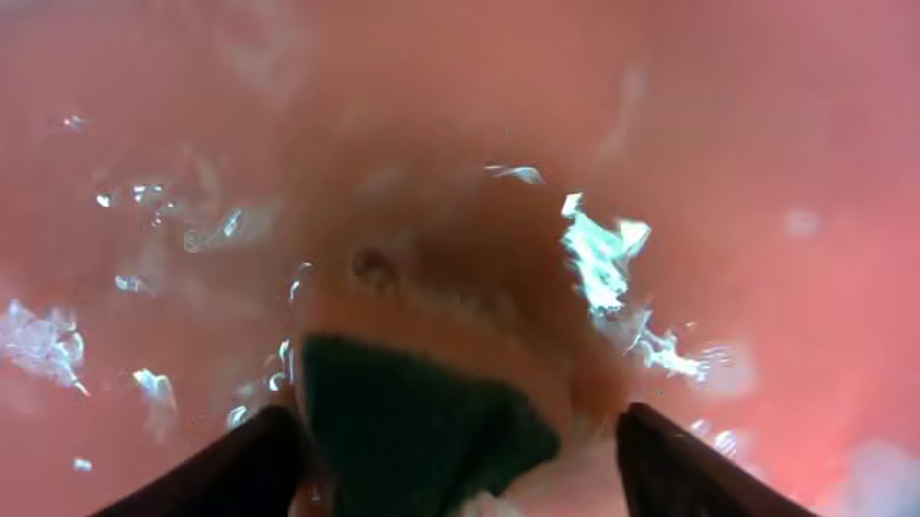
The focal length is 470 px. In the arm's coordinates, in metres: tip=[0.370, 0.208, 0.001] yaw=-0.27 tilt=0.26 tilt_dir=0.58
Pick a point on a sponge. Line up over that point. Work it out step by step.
Sponge: pixel (424, 432)
Spot straight below the gripper: (457, 425)
Offset right in the image ≈ -0.008 m
Offset up in the image ≈ 0.006 m
Image right, in the arm's axes = (cos(yaw), sin(yaw)) = (cos(-0.27), sin(-0.27)) = (0.964, -0.267)
Image up, in the arm's axes = (-sin(yaw), cos(yaw)) = (0.267, 0.964)
Move = offset right × image right + offset up × image up = -0.008 × (0.964, -0.267) + 0.006 × (0.267, 0.964) = (-0.006, 0.008) m
New position = tip + move = (0.370, 0.208) + (-0.006, 0.008) = (0.364, 0.216) m
Distance to move = √((-0.006)² + 0.008²) = 0.010 m
Lined up before the move (within 0.02 m)? 0.010 < 0.02, so yes
